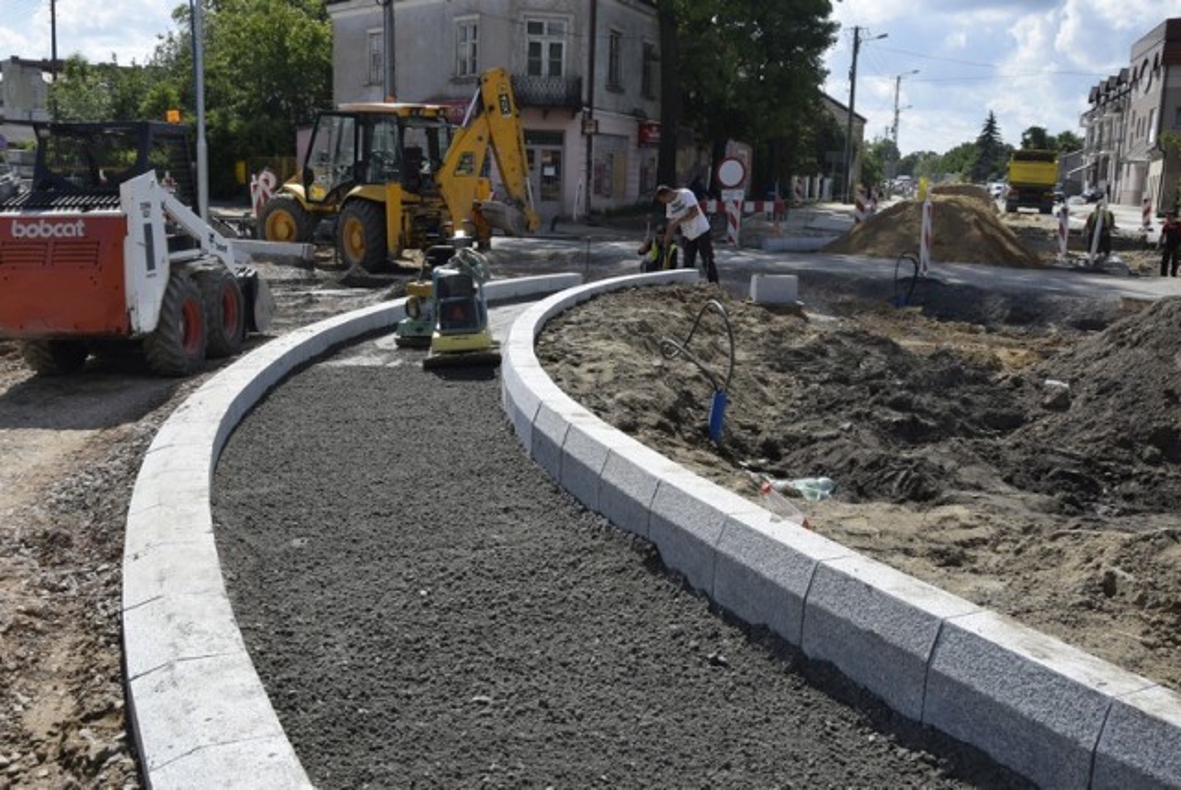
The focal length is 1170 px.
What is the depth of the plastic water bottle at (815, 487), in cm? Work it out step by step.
Edges: (792, 485), (834, 483)
Actual size ≈ 27.0 cm
Size in the image = √((834 - 792)² + (485 - 483)²) = 42 px
Depth = focal length · actual size / size in the image = 1170 · 27.0 / 42 = 752.1 cm
